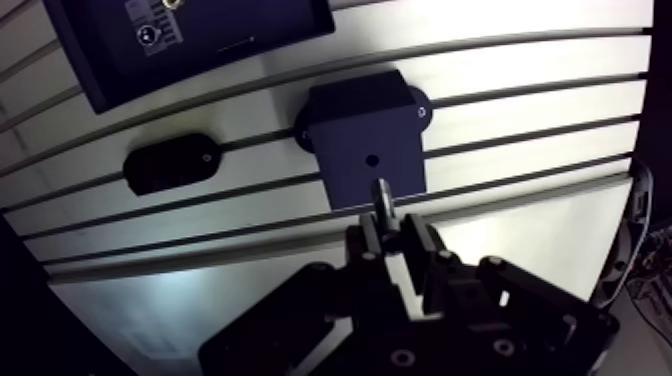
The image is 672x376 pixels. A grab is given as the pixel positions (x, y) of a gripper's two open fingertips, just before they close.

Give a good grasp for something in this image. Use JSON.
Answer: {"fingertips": [[141, 13], [161, 52]]}

